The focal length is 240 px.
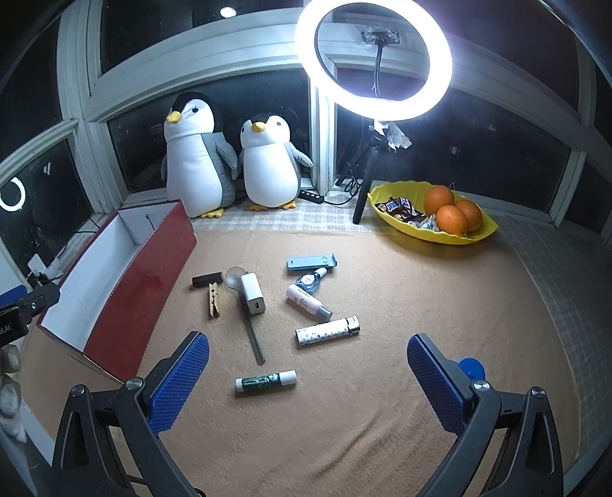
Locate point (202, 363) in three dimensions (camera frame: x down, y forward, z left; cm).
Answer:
(4.7, 10.0, 5.0)

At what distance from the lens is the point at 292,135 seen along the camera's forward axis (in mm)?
507

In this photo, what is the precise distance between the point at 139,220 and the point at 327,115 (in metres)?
0.453

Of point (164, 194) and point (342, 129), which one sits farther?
point (164, 194)

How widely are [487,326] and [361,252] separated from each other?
25.5cm

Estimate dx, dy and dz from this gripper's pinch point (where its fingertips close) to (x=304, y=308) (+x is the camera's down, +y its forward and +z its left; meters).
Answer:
(0.022, 0.190, 0.004)

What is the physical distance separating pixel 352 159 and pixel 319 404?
0.462 meters

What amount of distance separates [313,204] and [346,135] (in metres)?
0.183

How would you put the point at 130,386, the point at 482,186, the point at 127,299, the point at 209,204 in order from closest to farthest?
the point at 130,386 < the point at 127,299 < the point at 209,204 < the point at 482,186

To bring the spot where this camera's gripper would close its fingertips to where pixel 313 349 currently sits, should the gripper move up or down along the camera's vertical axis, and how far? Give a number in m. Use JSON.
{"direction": "down", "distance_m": 0.069}

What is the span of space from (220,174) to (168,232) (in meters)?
0.200

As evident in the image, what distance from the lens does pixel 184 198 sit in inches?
18.38

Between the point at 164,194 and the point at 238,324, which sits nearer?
the point at 238,324

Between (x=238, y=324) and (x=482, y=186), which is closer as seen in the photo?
(x=238, y=324)

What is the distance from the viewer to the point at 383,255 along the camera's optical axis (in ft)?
1.320

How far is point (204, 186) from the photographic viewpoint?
46.0 centimetres

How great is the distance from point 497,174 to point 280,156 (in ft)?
2.051

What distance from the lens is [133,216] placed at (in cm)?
39.5

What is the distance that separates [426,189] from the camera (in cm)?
50.0

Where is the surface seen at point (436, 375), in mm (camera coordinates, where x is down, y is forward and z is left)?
(44, 76, -51)

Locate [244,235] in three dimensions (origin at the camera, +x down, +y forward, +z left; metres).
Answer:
(-0.059, 0.454, 0.123)

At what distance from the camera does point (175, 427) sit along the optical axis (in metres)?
0.202

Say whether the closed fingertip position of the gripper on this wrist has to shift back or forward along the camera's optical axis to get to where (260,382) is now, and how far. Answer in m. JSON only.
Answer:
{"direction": "forward", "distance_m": 0.110}

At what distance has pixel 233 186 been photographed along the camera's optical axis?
0.510 metres

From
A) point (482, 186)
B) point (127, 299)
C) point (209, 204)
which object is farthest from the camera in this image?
point (482, 186)

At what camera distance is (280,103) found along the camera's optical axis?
45.0 centimetres

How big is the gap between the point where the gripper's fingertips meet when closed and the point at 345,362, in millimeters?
170
